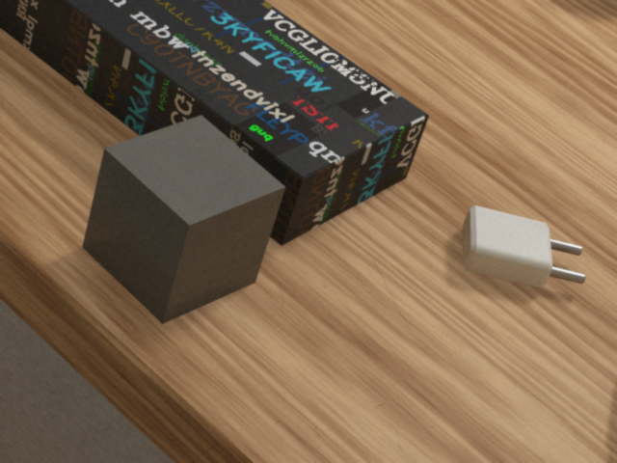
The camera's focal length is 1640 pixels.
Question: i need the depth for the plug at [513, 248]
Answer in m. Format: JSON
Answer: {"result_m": 0.679}

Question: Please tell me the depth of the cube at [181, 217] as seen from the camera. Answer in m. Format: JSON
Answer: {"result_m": 0.584}

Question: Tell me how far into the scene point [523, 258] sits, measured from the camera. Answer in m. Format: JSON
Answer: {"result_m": 0.677}

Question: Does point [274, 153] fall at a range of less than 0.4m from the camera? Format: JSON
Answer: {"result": false}

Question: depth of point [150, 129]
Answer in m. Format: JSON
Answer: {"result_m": 0.690}

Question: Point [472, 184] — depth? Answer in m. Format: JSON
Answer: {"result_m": 0.733}

